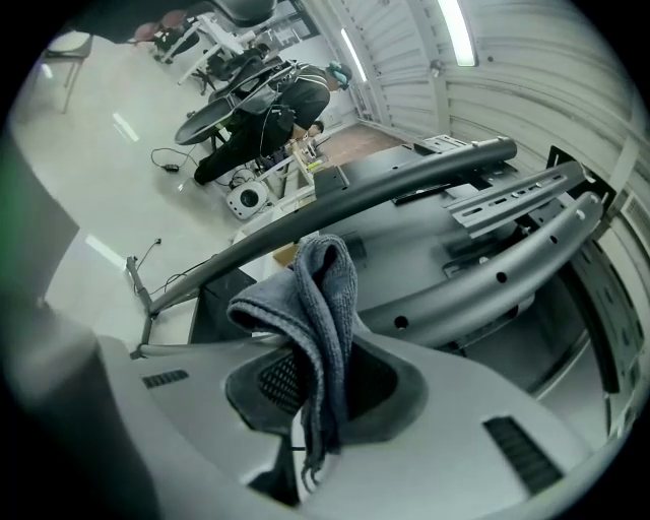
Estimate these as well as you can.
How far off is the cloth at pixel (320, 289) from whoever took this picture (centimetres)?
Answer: 8.7 cm
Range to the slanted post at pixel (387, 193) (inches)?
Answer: 8.9 in
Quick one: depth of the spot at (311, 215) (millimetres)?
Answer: 247 mm
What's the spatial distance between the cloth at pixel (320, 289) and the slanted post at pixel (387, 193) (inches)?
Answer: 8.2 in
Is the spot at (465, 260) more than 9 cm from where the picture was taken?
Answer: yep
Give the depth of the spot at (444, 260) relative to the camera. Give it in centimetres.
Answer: 19.2 cm
